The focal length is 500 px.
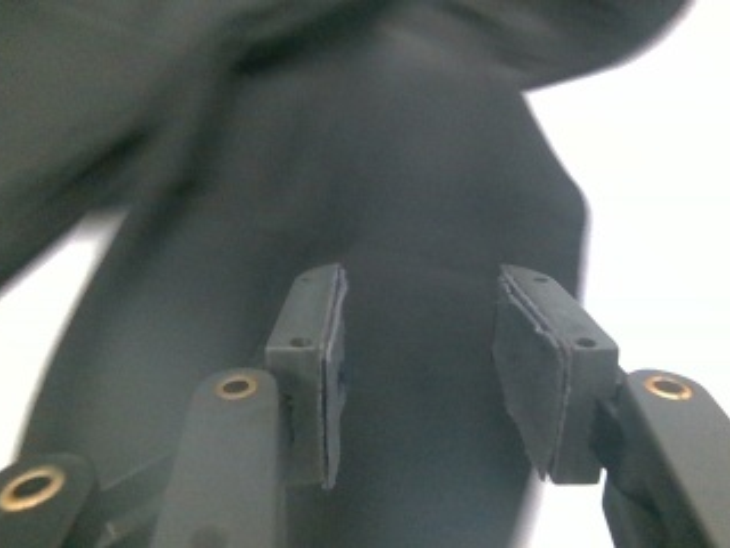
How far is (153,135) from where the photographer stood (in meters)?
0.188

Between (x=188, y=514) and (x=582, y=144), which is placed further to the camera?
(x=582, y=144)

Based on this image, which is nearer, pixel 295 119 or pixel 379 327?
pixel 379 327

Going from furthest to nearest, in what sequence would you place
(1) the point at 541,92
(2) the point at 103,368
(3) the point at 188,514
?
(1) the point at 541,92, (2) the point at 103,368, (3) the point at 188,514

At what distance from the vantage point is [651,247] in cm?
16.6

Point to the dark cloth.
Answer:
(407, 172)

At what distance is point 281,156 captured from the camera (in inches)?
7.38

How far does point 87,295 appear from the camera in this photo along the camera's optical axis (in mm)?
156

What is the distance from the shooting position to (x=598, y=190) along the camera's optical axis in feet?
0.589

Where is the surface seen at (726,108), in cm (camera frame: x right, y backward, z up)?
(15.2, -20.3, 7.0)

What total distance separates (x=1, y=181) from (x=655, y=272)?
0.229 meters

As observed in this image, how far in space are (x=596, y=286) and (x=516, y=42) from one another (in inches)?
4.96

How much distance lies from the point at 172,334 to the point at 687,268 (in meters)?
0.165

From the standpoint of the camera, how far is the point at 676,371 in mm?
144

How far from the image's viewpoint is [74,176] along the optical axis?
0.588 ft

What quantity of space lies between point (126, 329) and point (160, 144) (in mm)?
74

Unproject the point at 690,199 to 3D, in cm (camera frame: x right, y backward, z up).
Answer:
(11.9, -17.8, 2.7)

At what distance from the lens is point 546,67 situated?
0.708ft
